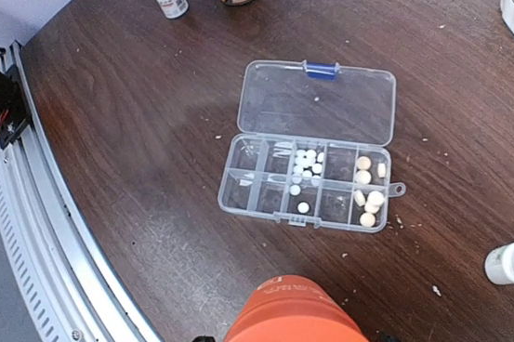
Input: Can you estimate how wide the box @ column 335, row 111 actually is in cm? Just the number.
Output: 12.4
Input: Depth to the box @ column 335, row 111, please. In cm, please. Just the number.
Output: 27.1
